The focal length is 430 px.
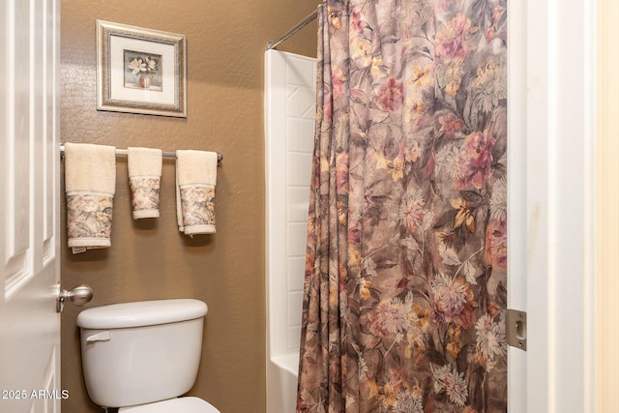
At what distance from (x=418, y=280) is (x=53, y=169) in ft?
3.22

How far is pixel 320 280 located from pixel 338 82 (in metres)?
0.73

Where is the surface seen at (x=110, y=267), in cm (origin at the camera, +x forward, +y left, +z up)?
(169, 78, -24)

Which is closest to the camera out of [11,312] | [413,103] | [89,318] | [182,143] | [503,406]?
[11,312]

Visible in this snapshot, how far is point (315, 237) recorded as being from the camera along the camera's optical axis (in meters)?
1.68

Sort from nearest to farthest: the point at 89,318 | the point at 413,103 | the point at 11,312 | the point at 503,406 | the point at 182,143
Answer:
the point at 11,312 → the point at 503,406 → the point at 413,103 → the point at 89,318 → the point at 182,143

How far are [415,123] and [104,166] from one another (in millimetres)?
1121

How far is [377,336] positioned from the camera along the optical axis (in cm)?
137

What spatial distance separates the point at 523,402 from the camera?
0.69 meters

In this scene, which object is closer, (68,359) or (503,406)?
(503,406)

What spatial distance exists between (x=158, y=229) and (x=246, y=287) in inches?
18.7

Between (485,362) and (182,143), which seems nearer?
(485,362)

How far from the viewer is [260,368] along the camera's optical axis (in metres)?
2.00

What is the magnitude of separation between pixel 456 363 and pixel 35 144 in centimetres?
110

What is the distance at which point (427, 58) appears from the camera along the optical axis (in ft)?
4.13

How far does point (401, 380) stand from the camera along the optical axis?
1304mm

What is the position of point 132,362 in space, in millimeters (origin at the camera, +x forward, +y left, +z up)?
(1573, 649, -570)

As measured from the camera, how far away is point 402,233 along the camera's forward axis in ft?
4.34

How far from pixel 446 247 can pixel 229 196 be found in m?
1.05

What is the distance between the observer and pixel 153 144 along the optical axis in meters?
1.77

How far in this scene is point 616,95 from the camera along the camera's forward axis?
2.00ft

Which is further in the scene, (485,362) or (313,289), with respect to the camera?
(313,289)

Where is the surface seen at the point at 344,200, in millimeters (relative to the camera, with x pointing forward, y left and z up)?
(1499, -123, 20)
